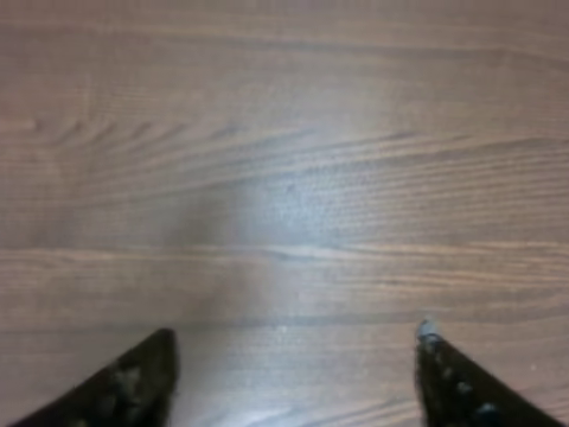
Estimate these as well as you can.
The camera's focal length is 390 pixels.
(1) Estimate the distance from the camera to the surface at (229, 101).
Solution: 39.1 centimeters.
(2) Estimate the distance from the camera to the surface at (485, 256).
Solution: 41.6 centimeters.
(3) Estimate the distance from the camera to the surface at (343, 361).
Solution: 39.4 centimeters.
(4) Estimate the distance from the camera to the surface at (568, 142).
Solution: 43.2 centimeters.
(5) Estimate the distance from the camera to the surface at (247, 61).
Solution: 39.4 centimeters.
